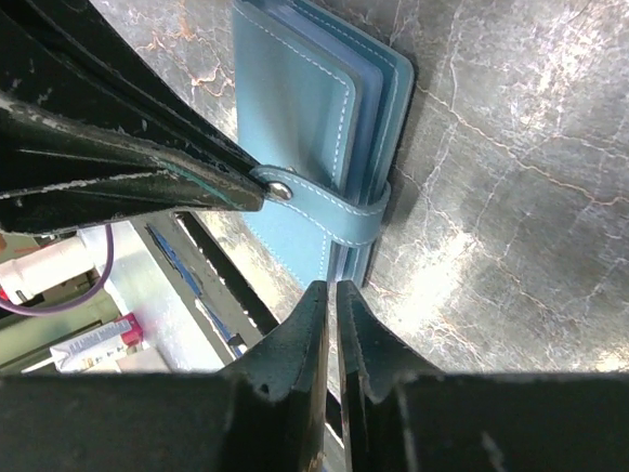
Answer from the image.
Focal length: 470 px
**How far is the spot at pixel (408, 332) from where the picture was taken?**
Its depth is about 18.6 centimetres.

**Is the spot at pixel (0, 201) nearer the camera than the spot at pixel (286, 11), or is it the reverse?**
I'd say the spot at pixel (0, 201).

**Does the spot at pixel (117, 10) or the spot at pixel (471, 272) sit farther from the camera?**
The spot at pixel (117, 10) lies farther out.

